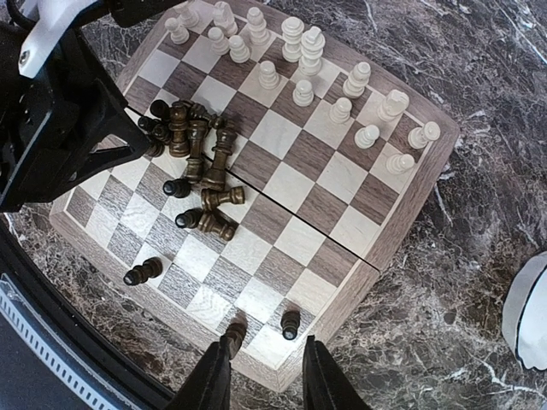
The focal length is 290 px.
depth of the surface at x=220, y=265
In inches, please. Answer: 9.0 inches
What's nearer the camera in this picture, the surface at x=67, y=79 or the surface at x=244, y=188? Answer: the surface at x=67, y=79
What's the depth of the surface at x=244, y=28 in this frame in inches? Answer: 8.7 inches
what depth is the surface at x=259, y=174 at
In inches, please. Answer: 8.8 inches
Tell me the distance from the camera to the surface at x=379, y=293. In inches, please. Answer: 9.5 inches
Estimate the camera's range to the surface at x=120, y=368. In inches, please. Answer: 10.6 inches
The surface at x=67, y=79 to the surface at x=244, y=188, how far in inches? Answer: 6.0 inches
